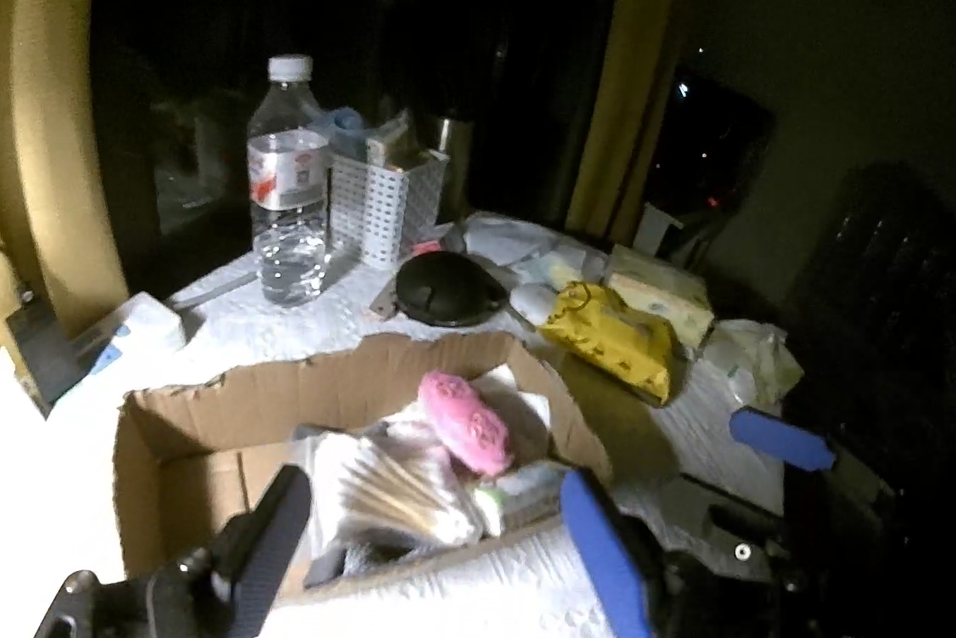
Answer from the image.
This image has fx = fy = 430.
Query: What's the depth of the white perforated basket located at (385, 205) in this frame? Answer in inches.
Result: Its depth is about 15.9 inches.
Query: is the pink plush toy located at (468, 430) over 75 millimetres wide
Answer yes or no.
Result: No.
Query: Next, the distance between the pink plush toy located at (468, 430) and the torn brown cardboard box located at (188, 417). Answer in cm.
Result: The distance is about 16.7 centimetres.
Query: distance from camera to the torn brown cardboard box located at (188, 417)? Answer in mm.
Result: I'd say 232 millimetres.
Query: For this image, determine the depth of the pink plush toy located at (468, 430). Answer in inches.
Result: Roughly 9.1 inches from the viewpoint.
